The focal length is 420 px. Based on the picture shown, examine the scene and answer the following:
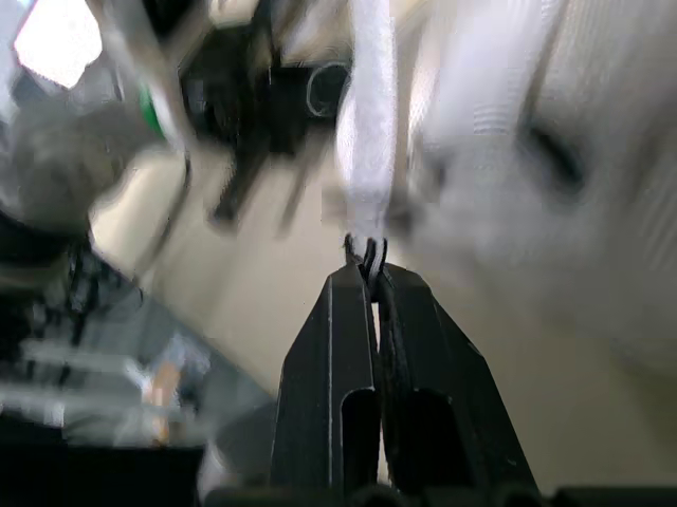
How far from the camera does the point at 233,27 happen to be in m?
0.178

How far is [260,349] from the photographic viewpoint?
0.690ft

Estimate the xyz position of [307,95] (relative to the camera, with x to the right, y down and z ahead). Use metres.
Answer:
(-0.015, -0.075, 0.195)

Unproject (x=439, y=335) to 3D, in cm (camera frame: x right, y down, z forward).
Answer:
(1.7, 1.3, 7.0)

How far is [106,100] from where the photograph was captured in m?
0.199

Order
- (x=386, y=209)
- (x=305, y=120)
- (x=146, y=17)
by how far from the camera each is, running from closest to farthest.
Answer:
(x=386, y=209) → (x=146, y=17) → (x=305, y=120)

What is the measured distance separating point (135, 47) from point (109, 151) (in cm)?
7.5

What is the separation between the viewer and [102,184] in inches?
8.89

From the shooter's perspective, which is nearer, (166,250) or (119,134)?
(119,134)

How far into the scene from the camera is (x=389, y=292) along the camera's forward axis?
0.269 feet

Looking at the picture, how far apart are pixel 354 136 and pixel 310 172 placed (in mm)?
137

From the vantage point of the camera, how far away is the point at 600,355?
0.341 ft

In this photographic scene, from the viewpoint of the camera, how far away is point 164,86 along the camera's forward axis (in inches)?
6.66

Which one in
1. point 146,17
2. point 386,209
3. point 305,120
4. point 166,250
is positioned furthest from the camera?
point 166,250

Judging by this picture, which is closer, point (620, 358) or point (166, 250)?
point (620, 358)

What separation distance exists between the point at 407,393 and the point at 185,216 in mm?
305

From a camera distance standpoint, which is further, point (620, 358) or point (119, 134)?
point (119, 134)

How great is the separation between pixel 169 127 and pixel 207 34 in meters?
0.043

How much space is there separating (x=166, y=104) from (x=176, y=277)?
0.545 ft

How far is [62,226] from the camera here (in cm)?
23.0

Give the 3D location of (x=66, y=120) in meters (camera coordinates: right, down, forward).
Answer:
(-0.134, -0.065, 0.201)

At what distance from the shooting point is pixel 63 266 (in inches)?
10.32
